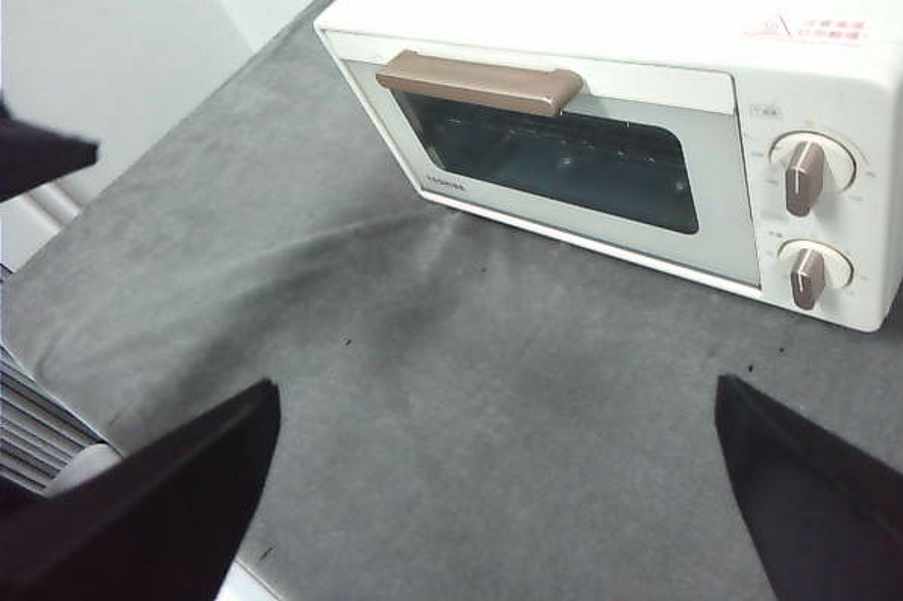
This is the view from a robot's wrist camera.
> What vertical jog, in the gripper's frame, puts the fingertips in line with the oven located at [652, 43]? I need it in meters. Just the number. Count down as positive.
-0.040
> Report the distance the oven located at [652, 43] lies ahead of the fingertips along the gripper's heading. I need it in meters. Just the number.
0.226
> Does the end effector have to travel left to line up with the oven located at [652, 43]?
no
